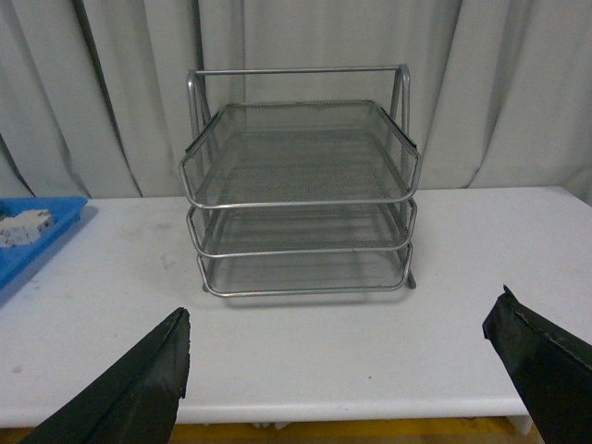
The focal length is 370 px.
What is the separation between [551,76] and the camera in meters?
0.61

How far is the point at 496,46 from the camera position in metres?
0.59

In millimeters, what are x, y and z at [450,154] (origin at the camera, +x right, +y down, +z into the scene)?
(293, -137, 701)

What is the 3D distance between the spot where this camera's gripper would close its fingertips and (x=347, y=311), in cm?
38.4

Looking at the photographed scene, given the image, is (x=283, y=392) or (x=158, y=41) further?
(x=158, y=41)

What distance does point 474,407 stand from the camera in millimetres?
357

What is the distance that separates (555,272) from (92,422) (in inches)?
24.25

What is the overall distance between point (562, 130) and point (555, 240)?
8.88 inches

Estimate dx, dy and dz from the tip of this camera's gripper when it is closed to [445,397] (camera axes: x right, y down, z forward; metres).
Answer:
(0.140, 0.147, 0.262)

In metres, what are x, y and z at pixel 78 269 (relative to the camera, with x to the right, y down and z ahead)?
(-0.337, 0.067, 0.564)

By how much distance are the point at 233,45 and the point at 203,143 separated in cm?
20.1

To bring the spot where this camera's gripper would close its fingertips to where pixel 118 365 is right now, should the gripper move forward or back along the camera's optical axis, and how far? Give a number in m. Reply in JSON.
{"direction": "back", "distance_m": 0.025}

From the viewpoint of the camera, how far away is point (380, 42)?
1.968ft

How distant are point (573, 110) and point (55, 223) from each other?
94.8 centimetres

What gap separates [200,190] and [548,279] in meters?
0.49

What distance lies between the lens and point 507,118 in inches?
25.78

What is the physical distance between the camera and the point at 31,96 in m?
0.64

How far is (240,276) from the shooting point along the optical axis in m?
0.54

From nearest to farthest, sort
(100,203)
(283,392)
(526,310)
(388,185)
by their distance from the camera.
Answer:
(526,310), (283,392), (388,185), (100,203)

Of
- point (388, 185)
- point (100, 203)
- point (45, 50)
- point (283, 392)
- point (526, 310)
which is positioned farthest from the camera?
point (100, 203)

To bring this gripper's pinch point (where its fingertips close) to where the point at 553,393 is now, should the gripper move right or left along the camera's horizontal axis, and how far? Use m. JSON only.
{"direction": "right", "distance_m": 0.048}

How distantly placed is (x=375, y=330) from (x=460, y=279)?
0.536 feet

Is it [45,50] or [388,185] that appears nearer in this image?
[388,185]

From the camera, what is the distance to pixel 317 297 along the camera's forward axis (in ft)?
1.62

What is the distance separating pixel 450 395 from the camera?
0.36m

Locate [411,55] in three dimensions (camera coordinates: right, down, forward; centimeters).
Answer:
(19.1, -28.5, 61.1)
